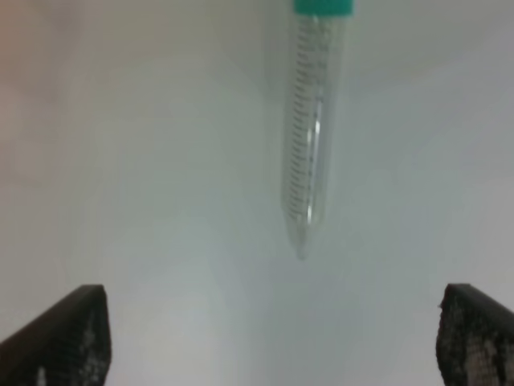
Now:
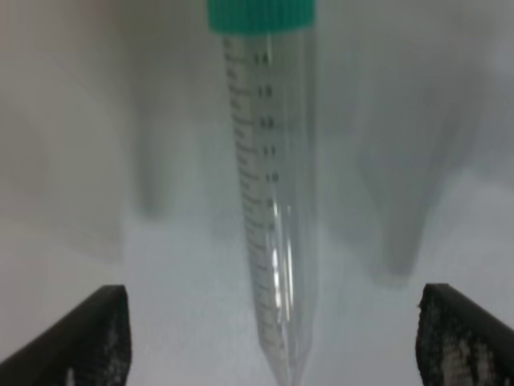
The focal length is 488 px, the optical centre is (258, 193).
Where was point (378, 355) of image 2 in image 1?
[361, 242]
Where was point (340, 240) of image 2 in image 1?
[344, 159]
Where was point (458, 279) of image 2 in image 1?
[413, 186]
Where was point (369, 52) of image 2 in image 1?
[372, 40]
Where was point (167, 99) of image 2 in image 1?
[250, 61]
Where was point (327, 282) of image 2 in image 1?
[333, 189]
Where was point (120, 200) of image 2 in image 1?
[208, 127]
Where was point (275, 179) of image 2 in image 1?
[310, 116]
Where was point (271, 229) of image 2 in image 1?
[303, 151]
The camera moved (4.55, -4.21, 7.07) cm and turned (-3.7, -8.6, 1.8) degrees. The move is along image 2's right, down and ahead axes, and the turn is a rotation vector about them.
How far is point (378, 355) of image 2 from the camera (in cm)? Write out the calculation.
Match in image 1: (361, 242)
Lens distortion: small
With the camera's turn undone = (361, 242) rotated by (3.7, 8.6, -1.8) degrees = (441, 207)
Shift in y = 207 - 355 = -148 px
Pixels from centre = 207 - 193 = 14 px
Depth = (focal length × move down - pixels from centre × move ahead) / shift = (488 × (-4.21) - 14 × 7.07) / (-148) = (-2054.48 - 98.98) / (-148) = -2153.46 / (-148) = 14.6 cm
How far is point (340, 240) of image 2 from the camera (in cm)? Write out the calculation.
Match in image 1: (344, 159)
Lens distortion: small
With the camera's turn undone = (344, 159) rotated by (3.7, 8.6, -1.8) degrees = (421, 121)
Shift in y = 121 - 240 = -119 px
Pixels from centre = 121 - 193 = -72 px
Depth = (focal length × move down - pixels from centre × move ahead) / shift = (488 × (-4.21) - (-72) × 7.07) / (-119) = (-2054.48 - (-509.04)) / (-119) = -1545.44 / (-119) = 13.0 cm
